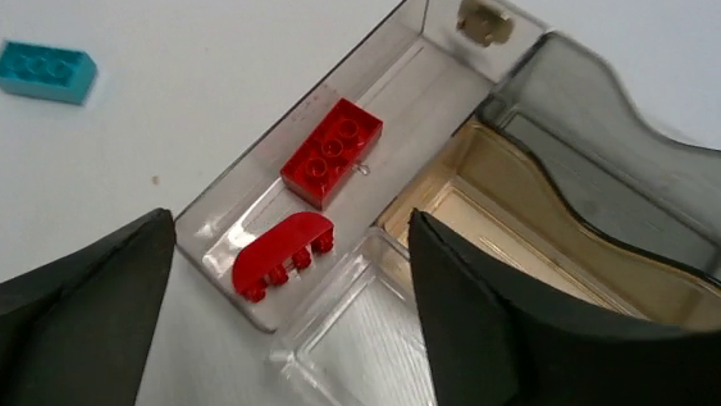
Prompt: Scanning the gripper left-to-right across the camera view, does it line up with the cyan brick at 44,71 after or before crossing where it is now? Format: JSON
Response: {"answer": "before"}

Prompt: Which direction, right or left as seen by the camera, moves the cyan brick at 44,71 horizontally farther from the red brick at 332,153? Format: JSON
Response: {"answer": "left"}

